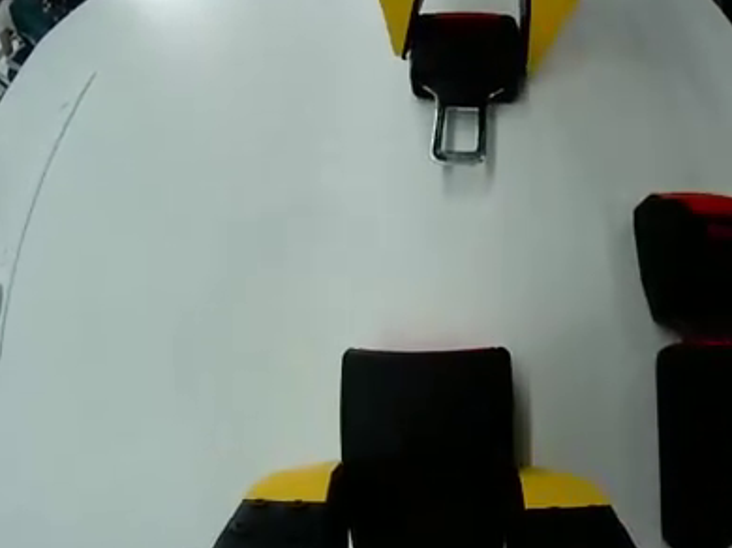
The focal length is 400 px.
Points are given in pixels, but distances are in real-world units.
What's the distance between the spot at pixel <340, 8> and the spot at pixel <209, 197>? Round it.
around 0.15 meters
I need the actual distance from the spot at pixel <137, 370> to the spot at pixel <671, 152>, not the on-screen one. Round it.
around 0.27 meters
Could you estimate how far the spot at pixel <594, 441> is from the camera? Round it.
around 0.11 meters
Does the spot at pixel <209, 197> or the spot at pixel <340, 8> sit farther from the camera?
the spot at pixel <340, 8>
Tell me: the spot at pixel <226, 158> or the spot at pixel <671, 152>, which is nearer the camera?
the spot at pixel <671, 152>
Compute the depth of the spot at pixel <137, 370> in camera coordinates. Round it.
around 0.17 meters
Estimate the camera's range to the spot at pixel <466, 196>. Round it.
around 0.15 meters
